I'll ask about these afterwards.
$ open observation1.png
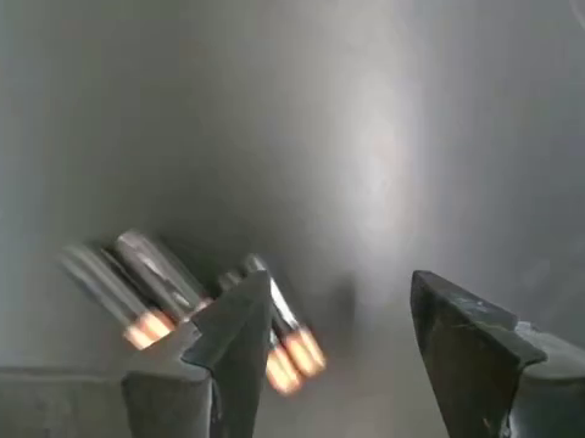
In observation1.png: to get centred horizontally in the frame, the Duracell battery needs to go right.
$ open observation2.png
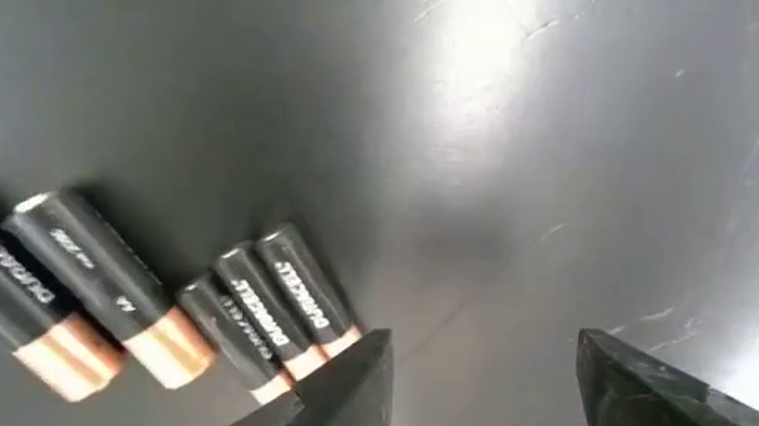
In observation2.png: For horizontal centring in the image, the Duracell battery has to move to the right.
